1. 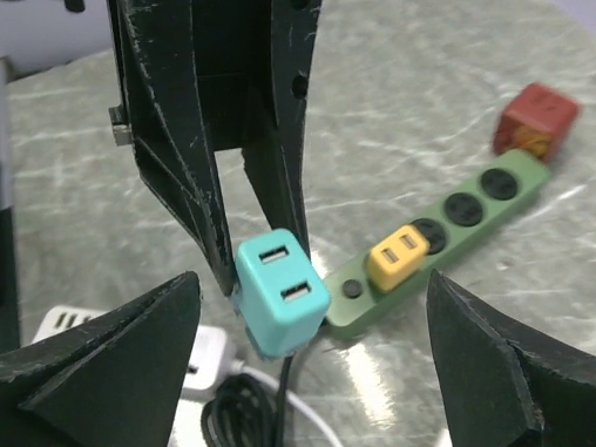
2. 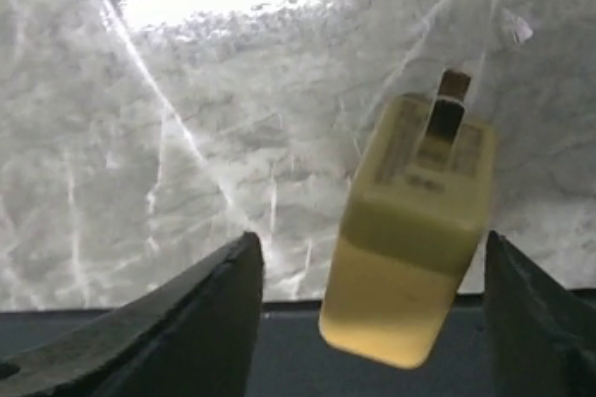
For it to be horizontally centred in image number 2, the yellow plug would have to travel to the left.
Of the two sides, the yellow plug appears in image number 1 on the right.
